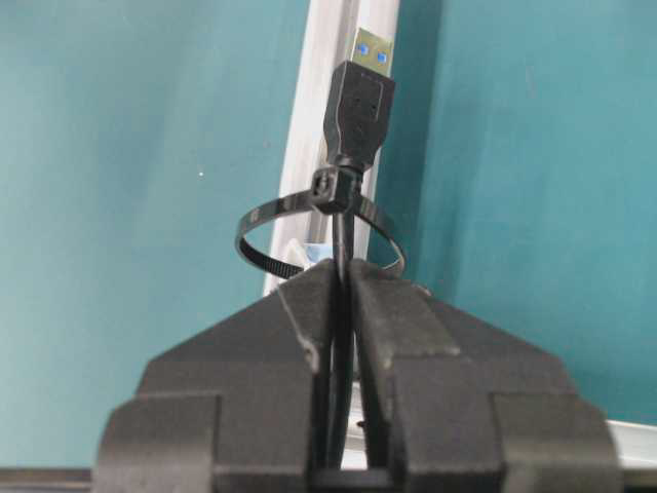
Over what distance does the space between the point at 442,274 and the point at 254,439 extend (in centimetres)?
16.4

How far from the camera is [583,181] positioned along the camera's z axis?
0.247m

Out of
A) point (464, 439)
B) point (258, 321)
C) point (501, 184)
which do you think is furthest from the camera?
point (501, 184)

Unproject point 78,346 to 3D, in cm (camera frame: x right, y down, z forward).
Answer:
(-8.0, 3.0, 21.8)

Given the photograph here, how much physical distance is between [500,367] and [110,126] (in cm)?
18.7

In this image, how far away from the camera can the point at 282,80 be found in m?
0.246

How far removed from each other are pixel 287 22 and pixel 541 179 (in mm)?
111

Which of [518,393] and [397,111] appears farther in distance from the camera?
[397,111]

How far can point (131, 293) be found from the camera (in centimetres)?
22.3

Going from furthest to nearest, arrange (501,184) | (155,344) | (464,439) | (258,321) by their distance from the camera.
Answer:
1. (501,184)
2. (155,344)
3. (258,321)
4. (464,439)

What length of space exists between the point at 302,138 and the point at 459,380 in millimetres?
147

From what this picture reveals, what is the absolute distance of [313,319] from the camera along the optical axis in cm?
11.1

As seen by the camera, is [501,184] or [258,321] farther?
[501,184]

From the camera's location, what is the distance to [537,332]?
0.763 feet

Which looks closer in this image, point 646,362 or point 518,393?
point 518,393

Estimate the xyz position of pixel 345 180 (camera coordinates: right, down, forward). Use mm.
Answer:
(4, -15, 128)

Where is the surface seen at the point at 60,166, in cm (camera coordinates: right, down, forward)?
(-9.2, -3.1, 23.2)

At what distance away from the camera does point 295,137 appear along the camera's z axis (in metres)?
0.221

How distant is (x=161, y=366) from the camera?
0.307 ft

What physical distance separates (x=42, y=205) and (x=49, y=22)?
2.77 inches

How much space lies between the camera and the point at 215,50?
246 mm

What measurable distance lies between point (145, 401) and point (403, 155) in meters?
0.178

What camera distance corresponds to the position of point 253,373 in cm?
9.2
